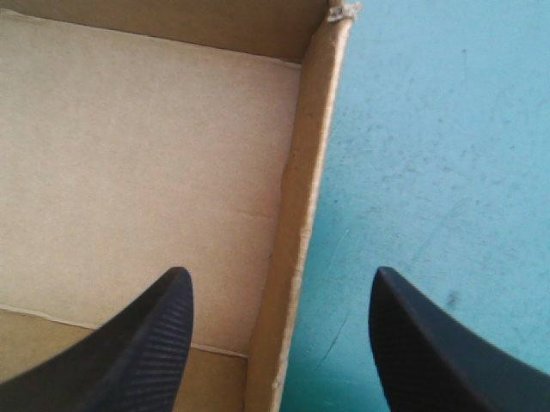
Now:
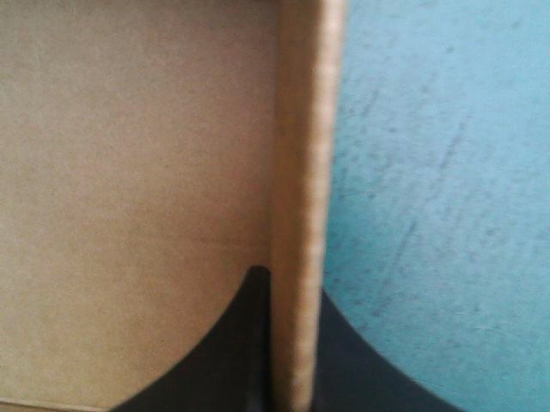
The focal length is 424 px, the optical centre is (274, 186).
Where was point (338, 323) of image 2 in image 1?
on the gripper
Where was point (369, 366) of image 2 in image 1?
on the gripper
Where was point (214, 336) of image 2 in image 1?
on the gripper
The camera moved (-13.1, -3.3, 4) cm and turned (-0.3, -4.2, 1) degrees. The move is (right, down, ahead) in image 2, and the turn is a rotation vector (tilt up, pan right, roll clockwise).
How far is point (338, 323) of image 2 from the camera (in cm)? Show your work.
In image 1: it moves with the camera, so can't triangulate
Depth by eye ≈ 8.8 cm
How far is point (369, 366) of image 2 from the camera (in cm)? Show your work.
In image 1: it moves with the camera, so can't triangulate
Depth by eye ≈ 7.3 cm
